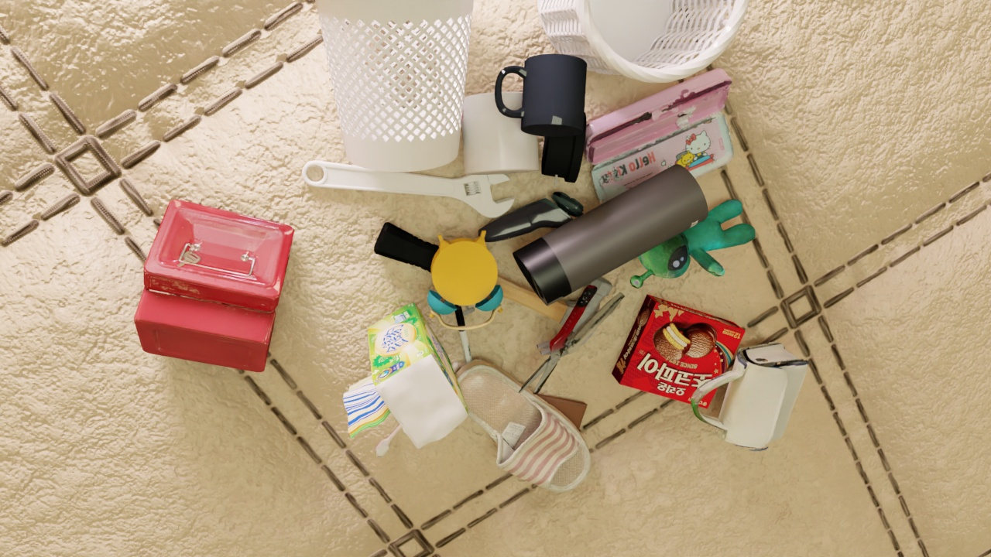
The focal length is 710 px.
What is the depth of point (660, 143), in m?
0.906
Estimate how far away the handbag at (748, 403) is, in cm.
104.9
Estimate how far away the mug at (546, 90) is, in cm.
80.2
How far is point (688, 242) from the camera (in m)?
0.946
